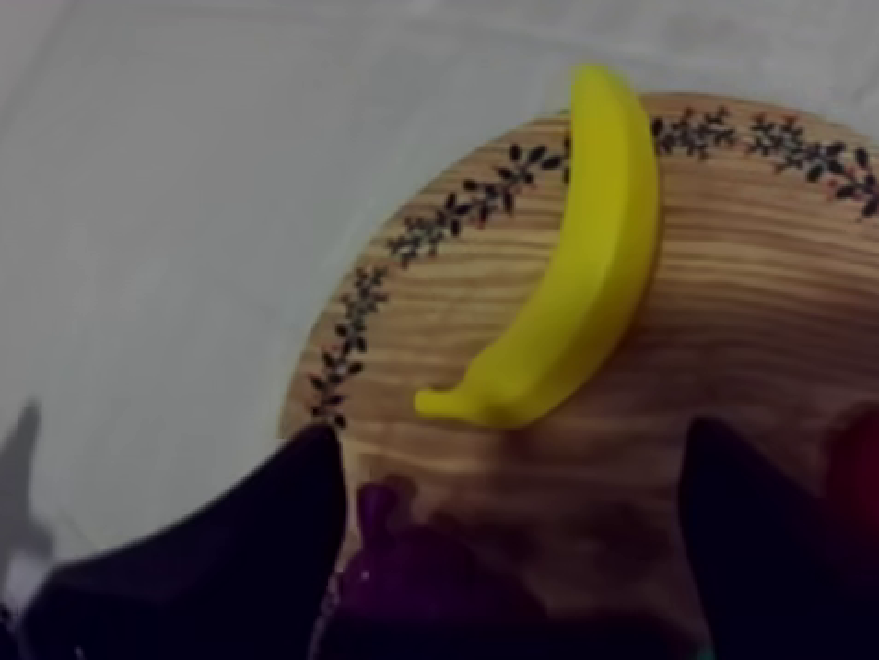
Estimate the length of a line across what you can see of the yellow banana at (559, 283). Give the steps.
Real size ≈ 12.8 cm
Opposite edges: (489, 427), (645, 111)
Apparent size = √((645 − 489)² + (427 − 111)²) = 352 px
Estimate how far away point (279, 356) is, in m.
0.323
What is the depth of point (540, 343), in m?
0.237
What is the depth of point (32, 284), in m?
0.432
